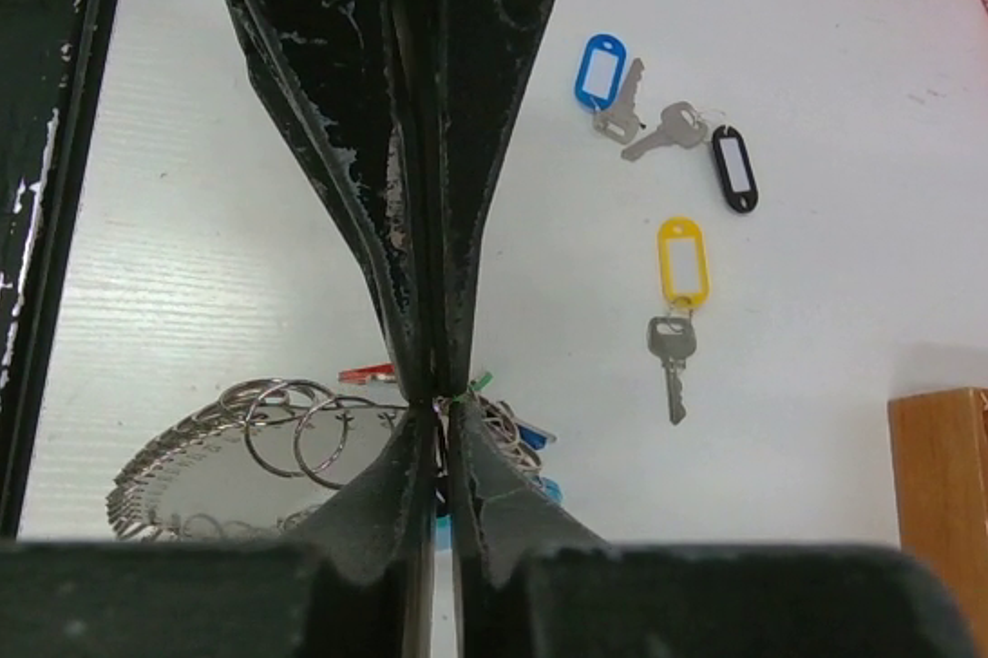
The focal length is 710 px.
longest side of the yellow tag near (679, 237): 5 centimetres.
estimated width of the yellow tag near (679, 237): 2 centimetres.
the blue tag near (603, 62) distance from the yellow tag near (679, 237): 10 centimetres.
